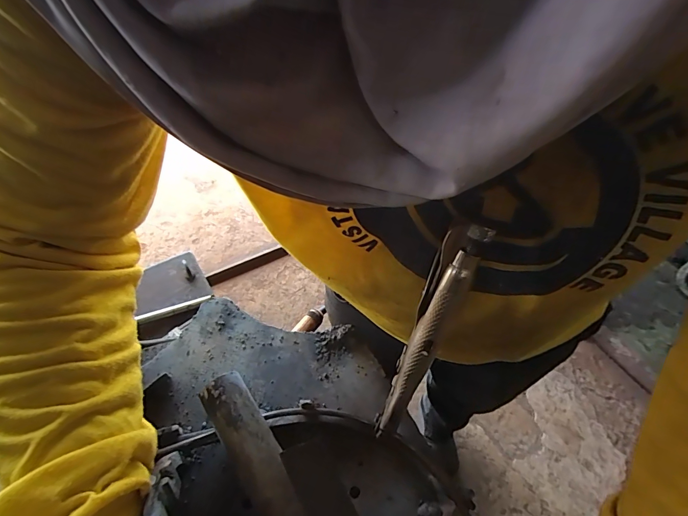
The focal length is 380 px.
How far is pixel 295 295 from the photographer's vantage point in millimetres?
1343

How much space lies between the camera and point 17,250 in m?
0.199

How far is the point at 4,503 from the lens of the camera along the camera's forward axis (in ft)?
0.514

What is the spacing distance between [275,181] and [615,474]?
4.605ft

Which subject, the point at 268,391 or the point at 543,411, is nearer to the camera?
the point at 268,391

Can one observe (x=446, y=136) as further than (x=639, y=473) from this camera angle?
No

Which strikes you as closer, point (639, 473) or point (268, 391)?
point (639, 473)

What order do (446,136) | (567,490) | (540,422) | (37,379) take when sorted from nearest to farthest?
(446,136)
(37,379)
(567,490)
(540,422)

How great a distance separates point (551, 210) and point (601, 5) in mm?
108

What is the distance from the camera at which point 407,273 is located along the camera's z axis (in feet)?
0.922

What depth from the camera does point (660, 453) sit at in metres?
0.213

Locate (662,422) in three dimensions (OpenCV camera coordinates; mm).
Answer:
(171, 90, 219)

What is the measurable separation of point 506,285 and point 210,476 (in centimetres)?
25.5

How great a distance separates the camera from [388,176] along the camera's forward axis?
18.2 cm

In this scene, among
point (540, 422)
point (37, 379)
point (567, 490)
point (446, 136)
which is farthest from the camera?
point (540, 422)

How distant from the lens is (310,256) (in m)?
0.310

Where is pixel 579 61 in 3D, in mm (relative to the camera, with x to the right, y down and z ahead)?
(66, -55, 117)

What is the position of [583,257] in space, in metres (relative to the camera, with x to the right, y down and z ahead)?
(0.125, 0.001, 0.213)

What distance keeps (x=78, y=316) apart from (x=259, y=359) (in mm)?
155

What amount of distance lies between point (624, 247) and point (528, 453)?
117.2cm

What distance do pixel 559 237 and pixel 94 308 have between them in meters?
0.271

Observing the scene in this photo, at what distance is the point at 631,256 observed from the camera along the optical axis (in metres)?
0.205

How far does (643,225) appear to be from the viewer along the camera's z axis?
7.48 inches
